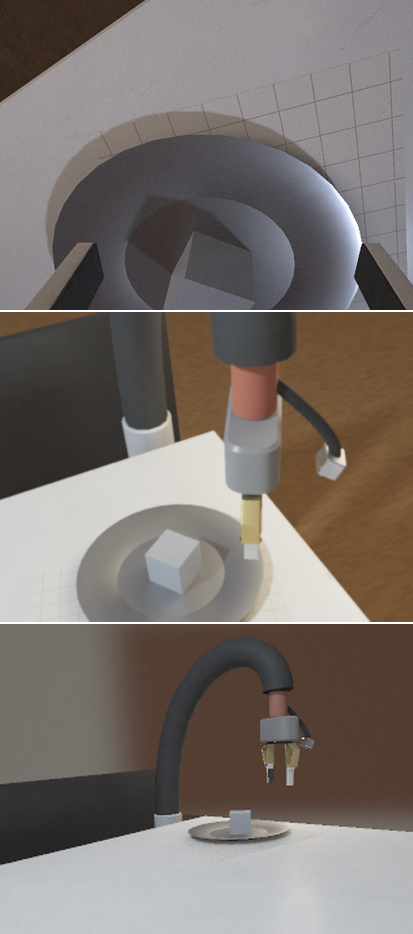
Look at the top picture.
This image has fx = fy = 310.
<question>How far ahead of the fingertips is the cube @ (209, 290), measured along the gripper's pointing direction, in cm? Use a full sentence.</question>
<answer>Moving straight along its axis, the tool tip reaches the level of the cube @ (209, 290) after 6.7 centimeters.</answer>
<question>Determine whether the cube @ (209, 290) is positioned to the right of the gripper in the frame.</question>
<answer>no</answer>
